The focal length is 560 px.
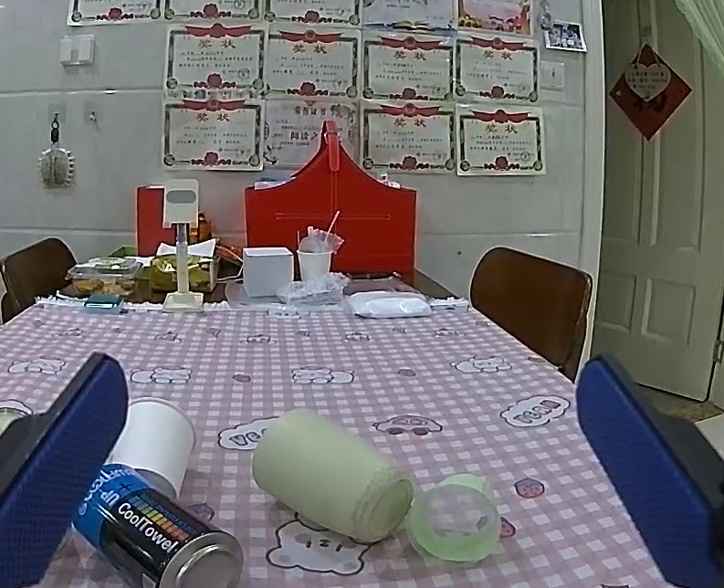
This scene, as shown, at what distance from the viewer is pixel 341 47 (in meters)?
1.434

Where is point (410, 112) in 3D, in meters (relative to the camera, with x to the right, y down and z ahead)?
(0.136, -0.499, 1.506)

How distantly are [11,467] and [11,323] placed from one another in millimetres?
890

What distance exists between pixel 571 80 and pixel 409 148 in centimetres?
57.0

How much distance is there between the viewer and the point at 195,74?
1390 millimetres

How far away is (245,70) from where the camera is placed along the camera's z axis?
1409mm

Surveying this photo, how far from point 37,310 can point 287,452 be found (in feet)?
2.317

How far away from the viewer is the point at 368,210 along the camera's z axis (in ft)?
4.384

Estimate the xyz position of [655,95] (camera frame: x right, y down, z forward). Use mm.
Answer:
(1302, -819, 2124)

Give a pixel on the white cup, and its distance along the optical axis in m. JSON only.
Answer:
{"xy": [161, 437], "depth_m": 0.421}

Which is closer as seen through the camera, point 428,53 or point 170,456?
point 170,456

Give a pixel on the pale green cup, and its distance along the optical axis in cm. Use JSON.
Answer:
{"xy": [330, 474], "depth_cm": 38.2}

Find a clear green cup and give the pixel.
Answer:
(457, 519)

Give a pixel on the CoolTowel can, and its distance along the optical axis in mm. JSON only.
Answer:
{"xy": [161, 538], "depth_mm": 290}

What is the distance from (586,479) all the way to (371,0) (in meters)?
1.380

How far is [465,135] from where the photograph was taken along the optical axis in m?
1.544

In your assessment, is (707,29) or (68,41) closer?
(68,41)

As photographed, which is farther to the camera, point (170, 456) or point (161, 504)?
point (170, 456)

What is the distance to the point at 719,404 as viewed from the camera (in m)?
2.062

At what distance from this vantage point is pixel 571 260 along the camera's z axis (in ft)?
5.542

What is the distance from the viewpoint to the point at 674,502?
78 millimetres
